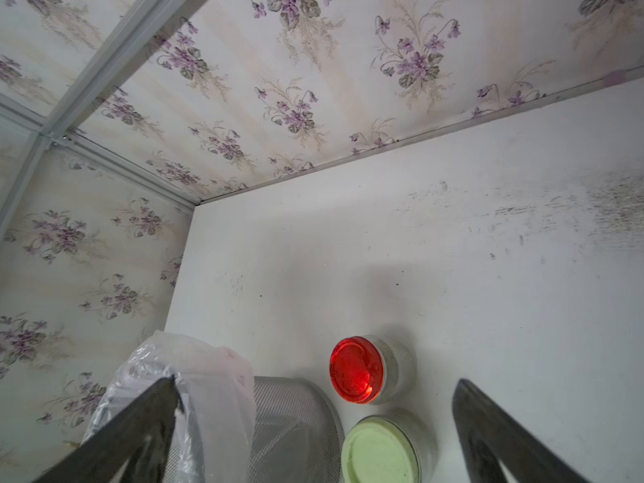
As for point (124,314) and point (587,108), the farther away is point (124,314).
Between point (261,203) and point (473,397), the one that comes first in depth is point (473,397).
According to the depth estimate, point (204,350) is 30 cm from the camera.
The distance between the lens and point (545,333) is 34 cm.
